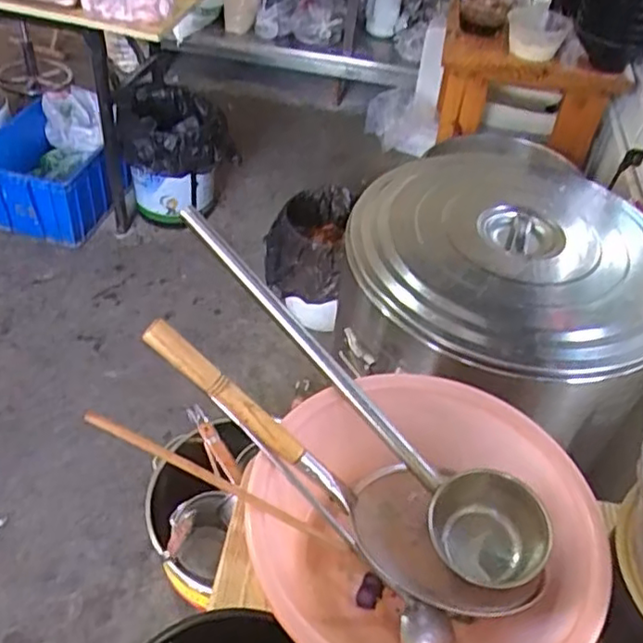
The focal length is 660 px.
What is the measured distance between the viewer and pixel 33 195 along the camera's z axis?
7.032ft

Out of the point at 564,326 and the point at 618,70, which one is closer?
the point at 564,326

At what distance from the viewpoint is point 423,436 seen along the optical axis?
0.793 meters

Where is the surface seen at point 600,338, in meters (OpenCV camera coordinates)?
(0.406, 0.025, 0.959)

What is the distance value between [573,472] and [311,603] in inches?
12.14

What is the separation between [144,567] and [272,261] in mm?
1076

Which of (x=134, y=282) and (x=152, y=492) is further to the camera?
(x=134, y=282)

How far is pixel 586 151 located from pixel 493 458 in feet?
5.299

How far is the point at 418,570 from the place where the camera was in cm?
75.2

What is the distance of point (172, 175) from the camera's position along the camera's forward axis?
7.294 ft

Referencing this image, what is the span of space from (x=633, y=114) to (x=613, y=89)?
12.0 centimetres

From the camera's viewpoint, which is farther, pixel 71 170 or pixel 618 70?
pixel 71 170

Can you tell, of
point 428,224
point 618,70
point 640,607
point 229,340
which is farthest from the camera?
point 229,340

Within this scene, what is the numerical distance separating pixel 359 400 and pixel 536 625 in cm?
28.7

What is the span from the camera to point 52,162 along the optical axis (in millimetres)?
2535

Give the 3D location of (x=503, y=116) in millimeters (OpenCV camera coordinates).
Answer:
(609, -686, 2210)

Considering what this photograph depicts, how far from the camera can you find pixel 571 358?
91.8 cm

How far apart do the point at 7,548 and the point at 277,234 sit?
1.147 m

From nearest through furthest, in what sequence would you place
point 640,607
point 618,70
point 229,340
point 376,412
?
1. point 640,607
2. point 376,412
3. point 618,70
4. point 229,340

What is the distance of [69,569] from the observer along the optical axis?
1481 millimetres

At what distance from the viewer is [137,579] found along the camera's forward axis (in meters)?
1.480

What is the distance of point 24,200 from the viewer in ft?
7.113

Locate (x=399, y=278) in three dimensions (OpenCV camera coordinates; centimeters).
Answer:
(12.6, -6.9, 106.0)
